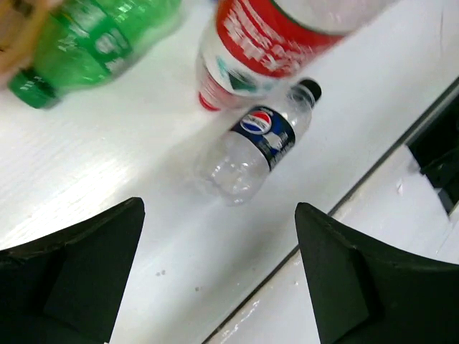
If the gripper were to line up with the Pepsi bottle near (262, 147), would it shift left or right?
right
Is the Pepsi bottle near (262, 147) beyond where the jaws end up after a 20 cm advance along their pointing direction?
no
